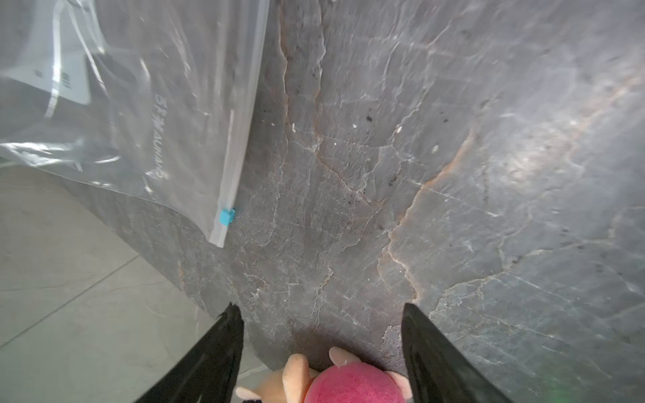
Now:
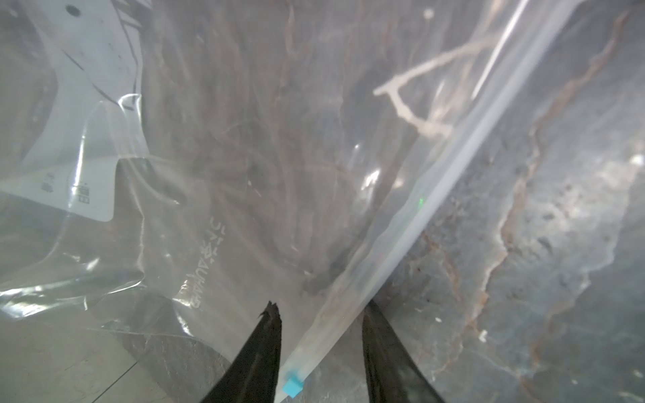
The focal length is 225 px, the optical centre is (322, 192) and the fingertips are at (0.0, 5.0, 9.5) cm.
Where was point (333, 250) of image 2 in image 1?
[223, 92]
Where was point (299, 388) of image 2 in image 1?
[228, 216]
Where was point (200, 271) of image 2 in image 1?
[156, 142]
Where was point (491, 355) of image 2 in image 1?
[300, 141]
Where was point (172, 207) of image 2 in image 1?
[128, 89]
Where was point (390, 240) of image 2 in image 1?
[245, 75]
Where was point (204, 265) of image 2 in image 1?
[158, 136]
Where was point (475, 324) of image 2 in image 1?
[288, 120]
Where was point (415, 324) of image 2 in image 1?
[264, 133]
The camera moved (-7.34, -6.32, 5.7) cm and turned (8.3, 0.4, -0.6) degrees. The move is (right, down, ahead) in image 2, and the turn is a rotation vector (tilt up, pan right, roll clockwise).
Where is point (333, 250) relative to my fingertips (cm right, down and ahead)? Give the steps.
Match in image 1: (223, 92)
Lens distortion: small, but non-square pixels can throw off triangulation
Depth by eye ≈ 9.2 cm
Right of the camera ≈ 0.5 cm
Down from the camera ≈ 2.2 cm
From the fingertips = (right, down, depth) - fingertips = (0.5, 2.2, 9.2) - (0.0, 5.0, 9.5) = (0.5, -2.8, -0.3) cm
Between the fingers? no
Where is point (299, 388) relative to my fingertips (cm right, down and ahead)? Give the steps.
Match in image 1: (228, 216)
Lens distortion: small
With the camera's turn undone = (228, 216) rotated by (-8.3, -0.4, 0.6) degrees = (223, 249)
Shift in y = 249 - 388 = -139 px
Pixels from centre = 249 - 192 = 57 px
Depth = (focal length · move down - pixels from centre · move ahead) / shift = (225 · (-6.32) - 57 · 5.7) / (-139) = (-1422 - 324.9) / (-139) = -1746.9 / (-139) = 12.6 cm
Right of the camera ≈ -1.3 cm
Down from the camera ≈ 10.3 cm
From the fingertips = (right, down, depth) - fingertips = (-1.3, 10.3, 12.6) - (0.0, 5.0, 9.5) = (-1.3, 5.3, 3.1) cm
Between the fingers? no
